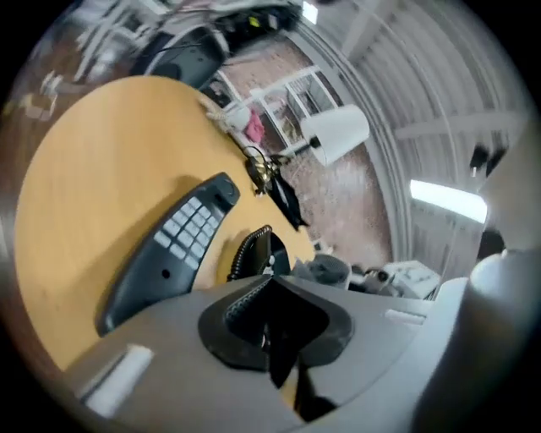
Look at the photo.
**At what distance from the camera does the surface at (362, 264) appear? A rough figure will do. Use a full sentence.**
From the viewpoint of this photo, the surface at (362, 264) is 281 cm away.

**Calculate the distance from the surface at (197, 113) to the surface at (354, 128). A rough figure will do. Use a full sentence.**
In the real scene, the surface at (197, 113) and the surface at (354, 128) are separated by 41 cm, point to point.

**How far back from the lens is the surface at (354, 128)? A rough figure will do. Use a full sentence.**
Looking through the camera, the surface at (354, 128) is about 27 cm away.

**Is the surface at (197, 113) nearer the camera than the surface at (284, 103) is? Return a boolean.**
True

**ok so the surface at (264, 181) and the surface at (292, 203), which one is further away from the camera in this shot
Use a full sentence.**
For the surface at (264, 181) versus the surface at (292, 203), the deeper object is the surface at (292, 203).

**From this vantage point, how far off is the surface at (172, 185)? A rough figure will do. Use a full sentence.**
The distance from the camera to the surface at (172, 185) comes out to 12 cm.

